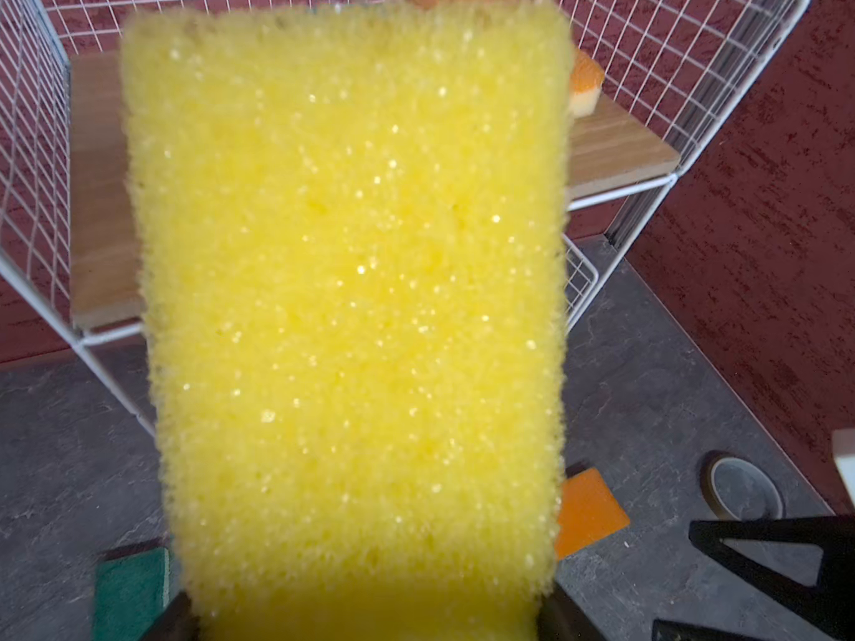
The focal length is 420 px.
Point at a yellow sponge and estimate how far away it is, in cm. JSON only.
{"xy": [344, 289], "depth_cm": 6.2}
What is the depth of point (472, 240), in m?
0.061
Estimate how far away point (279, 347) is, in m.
0.063
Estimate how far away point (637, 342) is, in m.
0.668
